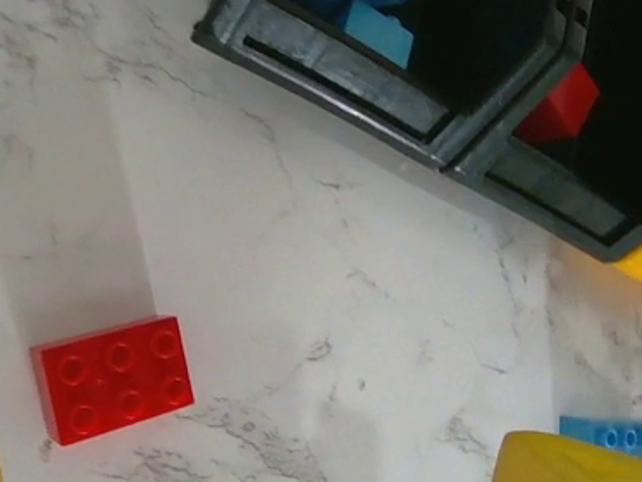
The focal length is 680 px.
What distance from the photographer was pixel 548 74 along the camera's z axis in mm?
266

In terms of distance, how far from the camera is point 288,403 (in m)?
0.28

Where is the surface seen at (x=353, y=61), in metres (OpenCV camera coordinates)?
(0.011, -0.067, 0.255)

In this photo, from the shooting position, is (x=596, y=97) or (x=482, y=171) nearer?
(x=482, y=171)

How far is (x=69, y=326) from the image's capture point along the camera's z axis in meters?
0.23

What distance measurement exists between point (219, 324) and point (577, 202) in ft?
0.58

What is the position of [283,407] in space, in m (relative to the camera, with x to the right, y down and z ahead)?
(-0.016, 0.068, 0.273)

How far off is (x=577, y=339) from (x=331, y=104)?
20.8 cm

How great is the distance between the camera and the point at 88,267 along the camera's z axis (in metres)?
0.23

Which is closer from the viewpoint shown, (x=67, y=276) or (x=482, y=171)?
(x=67, y=276)

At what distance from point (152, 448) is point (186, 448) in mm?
14

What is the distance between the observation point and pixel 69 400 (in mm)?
205

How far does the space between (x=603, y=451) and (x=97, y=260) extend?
0.19 meters

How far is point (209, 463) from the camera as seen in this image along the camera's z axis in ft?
0.83

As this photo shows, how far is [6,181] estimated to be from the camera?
21.8 centimetres

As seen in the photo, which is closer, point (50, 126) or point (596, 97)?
point (50, 126)

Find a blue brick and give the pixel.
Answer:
[615,436]

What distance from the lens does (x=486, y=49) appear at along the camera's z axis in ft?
0.93
